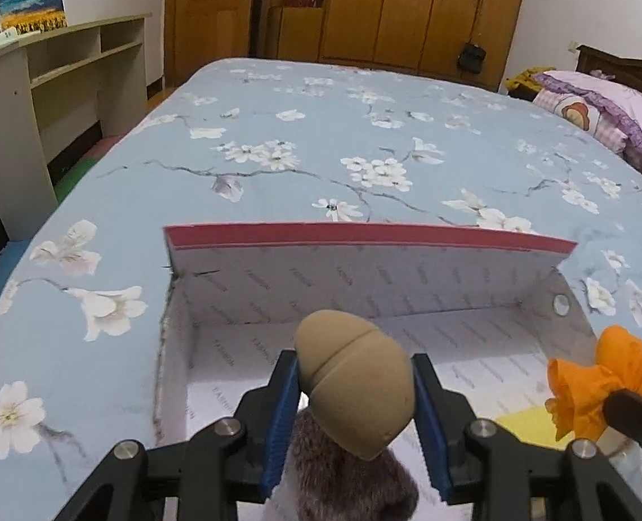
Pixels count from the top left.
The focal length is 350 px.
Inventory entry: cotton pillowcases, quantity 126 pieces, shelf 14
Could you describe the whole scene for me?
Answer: A black gripper with blue pads holds a tan, egg-shaped sponge-like object above an open white box with a red edge. The box sits on a bed with a light blue cover printed with white flowers, and a fuzzy brown item and something orange are nearby. Wooden cabinet doors, a pale shelf unit and some pillows can be seen in the background.
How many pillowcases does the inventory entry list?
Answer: 126 pieces
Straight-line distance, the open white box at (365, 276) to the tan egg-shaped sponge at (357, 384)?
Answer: 12.0 cm.
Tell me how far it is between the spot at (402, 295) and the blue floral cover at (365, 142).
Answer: 35.3 cm.
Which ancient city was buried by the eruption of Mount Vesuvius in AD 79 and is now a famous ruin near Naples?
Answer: Pompeii
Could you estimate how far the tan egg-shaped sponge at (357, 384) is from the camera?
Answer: 10.0 cm.
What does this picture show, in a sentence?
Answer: It shows a gripper holding a tan rounded object over an open box on a bed with a blue floral cover.
